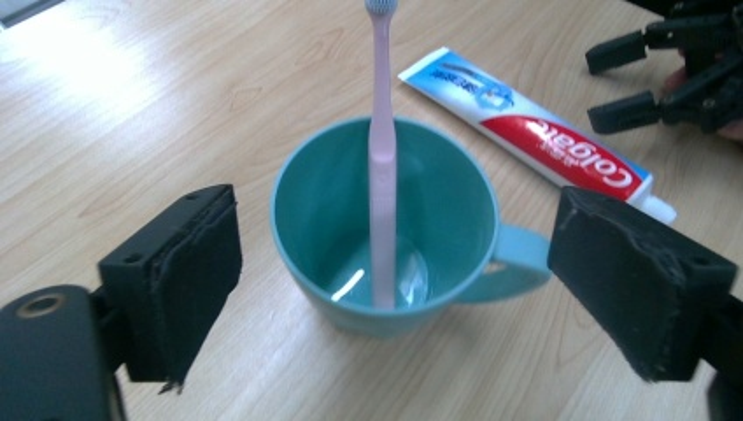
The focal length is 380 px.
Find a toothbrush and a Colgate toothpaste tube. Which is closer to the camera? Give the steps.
Toothbrush: at (386, 249), depth ≈ 18.2 cm
Colgate toothpaste tube: at (535, 135), depth ≈ 26.0 cm
Comparison: 18.2 < 26.0
Answer: toothbrush
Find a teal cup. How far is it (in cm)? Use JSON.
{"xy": [475, 269], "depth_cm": 13.6}
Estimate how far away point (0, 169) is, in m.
0.26
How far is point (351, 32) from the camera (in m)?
0.34
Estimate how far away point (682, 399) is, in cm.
21.2
